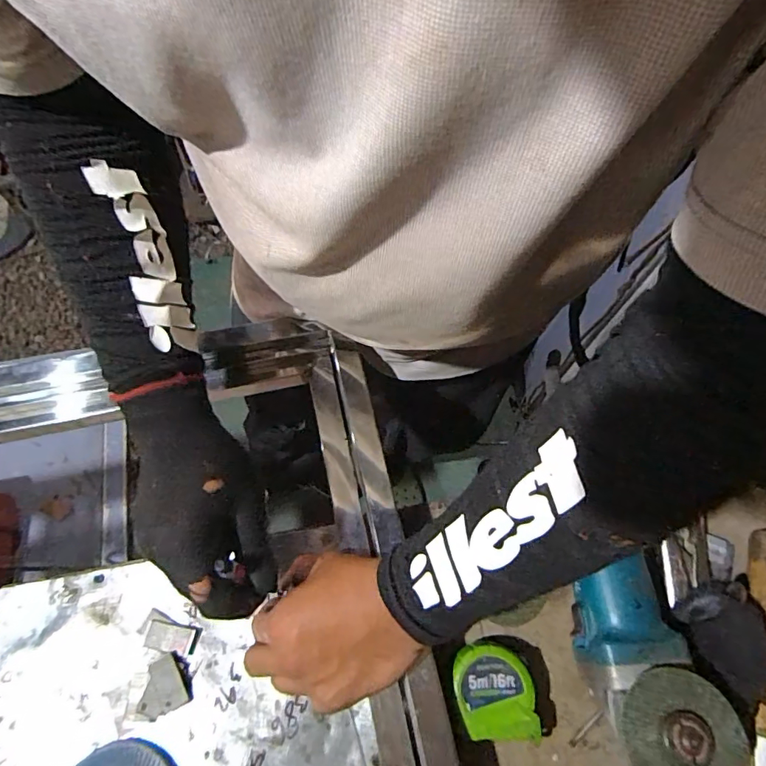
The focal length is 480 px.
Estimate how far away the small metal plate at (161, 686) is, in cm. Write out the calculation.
Endpoints: (164, 654), (164, 715)
Actual size ≈ 4.8 cm
Size in pixels = 715 - 654 = 61 px
Depth = focal length * actual size / size in pixels = 480 * 4.8 / 61 = 37.8 cm
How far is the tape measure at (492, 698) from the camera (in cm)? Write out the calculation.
Endpoints: (495, 643), (495, 742)
Actual size ≈ 7.8 cm
Size in pixels = 742 - 643 = 99 px
Depth = focal length * actual size / size in pixels = 480 * 7.8 / 99 = 37.8 cm
